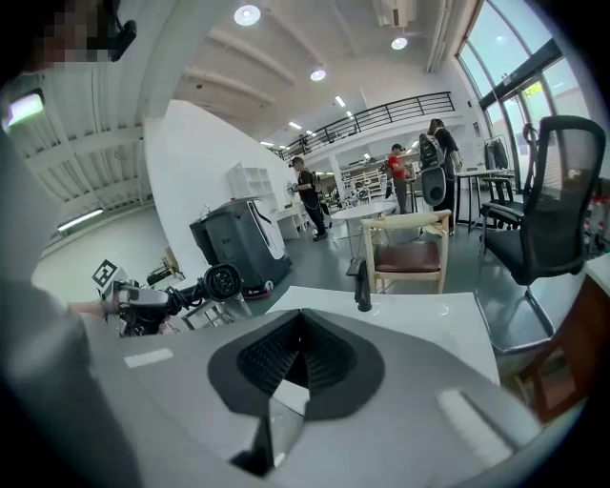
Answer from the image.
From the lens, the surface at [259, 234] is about 1.57 meters away.
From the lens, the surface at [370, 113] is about 4.14 meters away.
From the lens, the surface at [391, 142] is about 4.18 meters away.
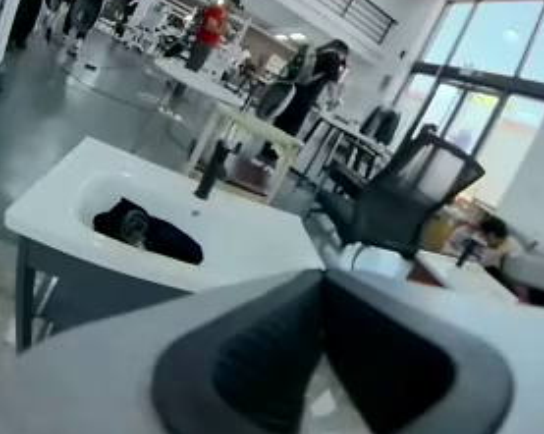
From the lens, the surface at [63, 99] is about 1.92 meters away.
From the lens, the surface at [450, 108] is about 4.59 meters away.
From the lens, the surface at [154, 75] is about 3.80 meters away.
